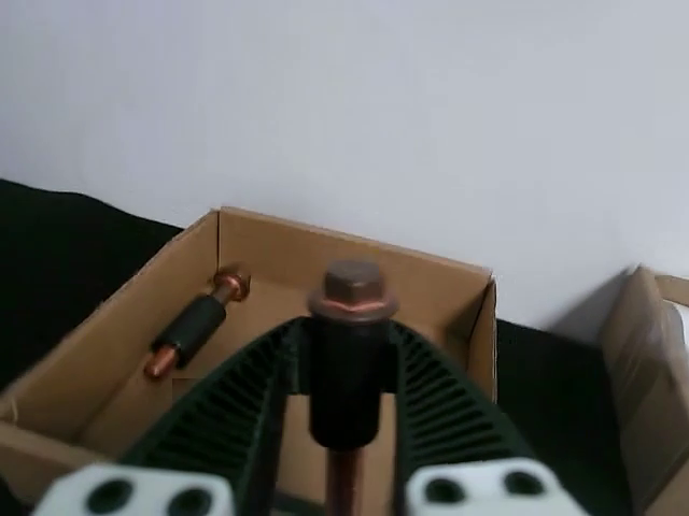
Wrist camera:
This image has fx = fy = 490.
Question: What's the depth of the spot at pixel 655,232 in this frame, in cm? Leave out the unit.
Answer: 26.5

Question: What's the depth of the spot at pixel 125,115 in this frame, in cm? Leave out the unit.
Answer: 32.0

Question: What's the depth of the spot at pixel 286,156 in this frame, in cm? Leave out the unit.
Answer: 30.5

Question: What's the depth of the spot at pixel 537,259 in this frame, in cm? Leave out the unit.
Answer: 29.0

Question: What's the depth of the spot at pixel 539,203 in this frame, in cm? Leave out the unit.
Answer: 27.5

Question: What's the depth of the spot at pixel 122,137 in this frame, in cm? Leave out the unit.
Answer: 32.9

